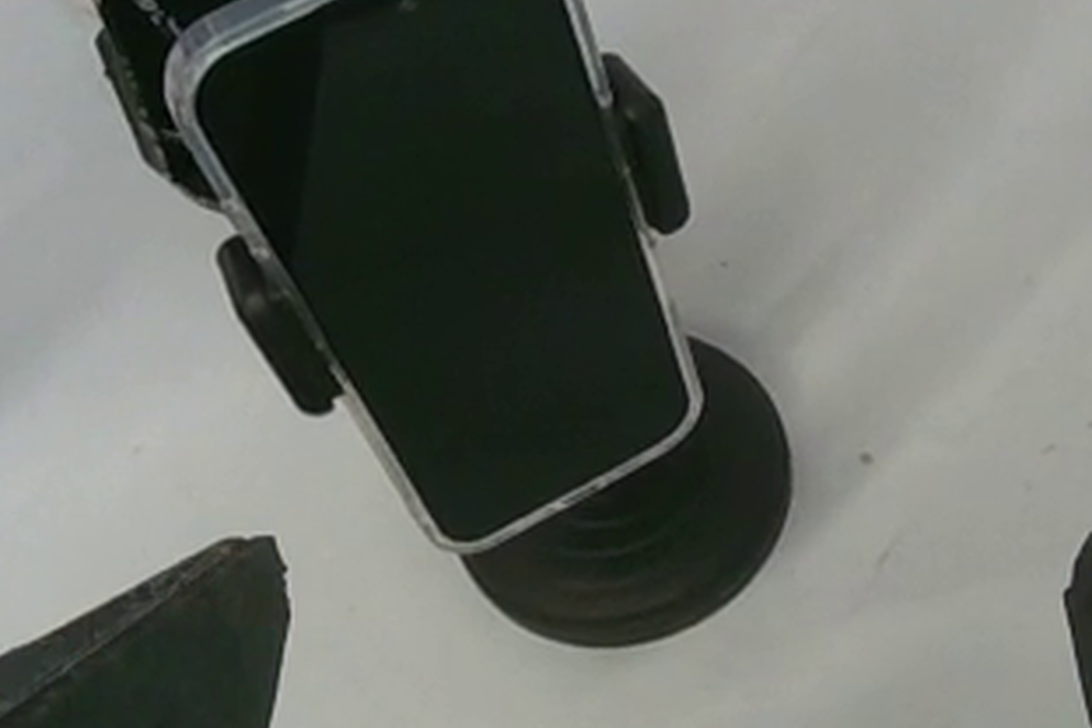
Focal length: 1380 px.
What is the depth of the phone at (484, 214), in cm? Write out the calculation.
True size ~ 7.1 cm
Edges: (301, 307), (617, 148)
Apparent size = sqrt((617 - 301)**2 + (307 - 148)**2) = 354 px
Depth = focal length * true size / apparent size = 1380 * 7.1 / 354 = 27.7 cm
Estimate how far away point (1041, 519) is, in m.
0.413
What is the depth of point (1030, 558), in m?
0.407
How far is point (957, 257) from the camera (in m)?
0.473
